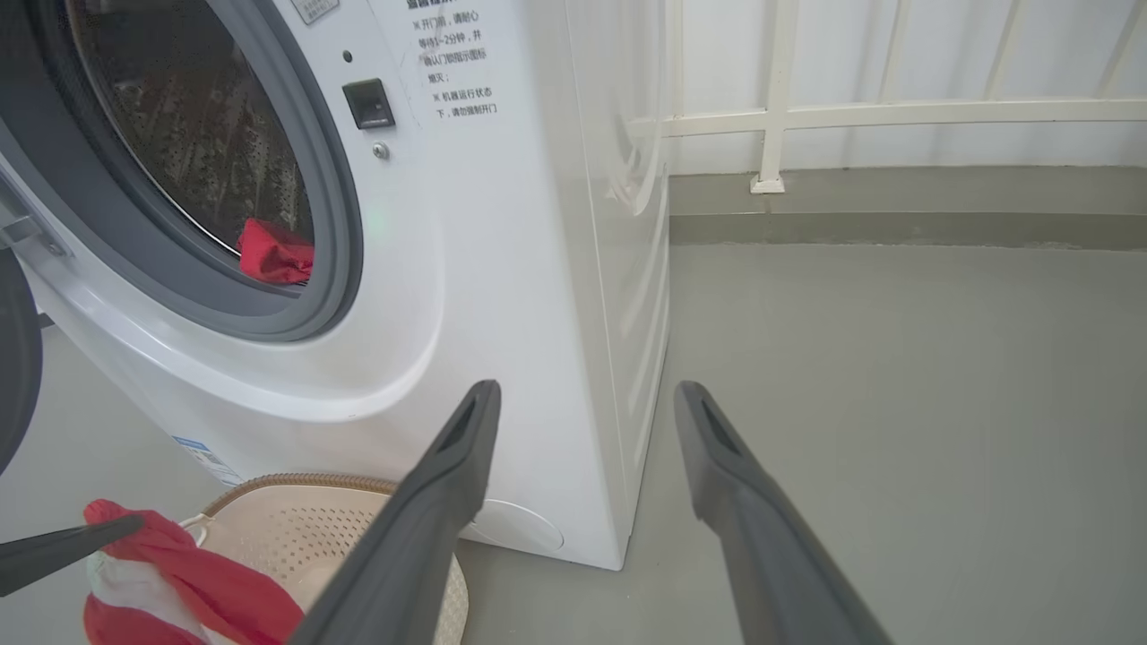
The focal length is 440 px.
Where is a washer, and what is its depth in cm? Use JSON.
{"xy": [435, 135], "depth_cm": 18.9}
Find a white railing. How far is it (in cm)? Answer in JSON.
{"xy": [782, 117], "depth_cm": 81.9}
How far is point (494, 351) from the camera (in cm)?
26.5
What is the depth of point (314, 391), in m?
0.39
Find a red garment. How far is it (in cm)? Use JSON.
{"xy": [276, 252], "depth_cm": 38.5}
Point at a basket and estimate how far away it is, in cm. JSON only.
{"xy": [284, 525], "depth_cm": 46.5}
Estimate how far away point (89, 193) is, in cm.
33.0
